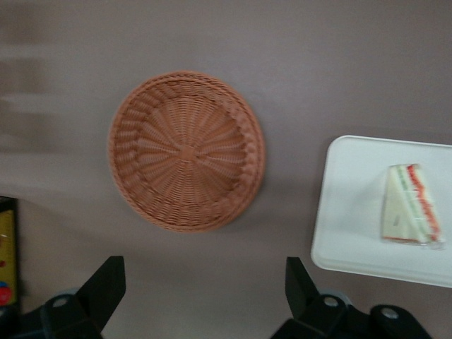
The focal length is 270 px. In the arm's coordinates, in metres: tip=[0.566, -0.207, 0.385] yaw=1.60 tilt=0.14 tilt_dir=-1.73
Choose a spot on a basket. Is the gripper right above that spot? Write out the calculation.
Basket: pixel (185, 150)
Spot straight below the gripper: (247, 175)
Offset right in the image: about -0.121 m
Offset up in the image: about 0.046 m
Image right, in the arm's axes = (cos(yaw), sin(yaw)) = (cos(1.60), sin(1.60)) = (-0.029, 1.000)
Image up, in the arm's axes = (-sin(yaw), cos(yaw)) = (-1.000, -0.029)
Move = offset right * image right + offset up * image up = -0.121 * (-0.029, 1.000) + 0.046 * (-1.000, -0.029) = (-0.042, -0.122) m
New position = tip + move = (0.566, -0.207) + (-0.042, -0.122) = (0.524, -0.329) m
Length of the move = sqrt((-0.042)^2 + (-0.122)^2) = 0.129 m
Lined up (within 0.02 m)? 0.129 >= 0.02, so no
